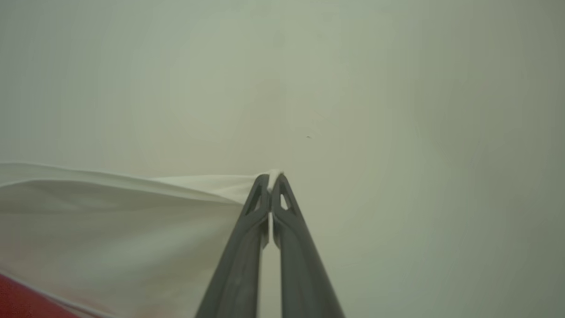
<question>Depth of the point at (72, 7) from the viewer?
[a] 0.21 meters
[b] 0.45 meters
[c] 0.10 meters</question>
<answer>b</answer>
<question>Camera distance of the point at (376, 60)?
[a] 0.87 meters
[b] 0.44 meters</question>
<answer>b</answer>
<question>Find the real distance, not the image one, between the point at (459, 58) and the point at (96, 63).
[a] 1.18 meters
[b] 0.69 meters
[c] 2.04 meters</question>
<answer>b</answer>
<question>Depth of the point at (96, 63) from the viewer?
[a] 0.65 meters
[b] 0.44 meters</question>
<answer>b</answer>
<question>quick q: the point at (348, 162) under 0.28 meters from the cam?
[a] No
[b] Yes</question>
<answer>a</answer>
<question>At what distance from the camera does the point at (355, 19) appear?
[a] 0.70 meters
[b] 0.29 meters
[c] 0.45 meters</question>
<answer>c</answer>
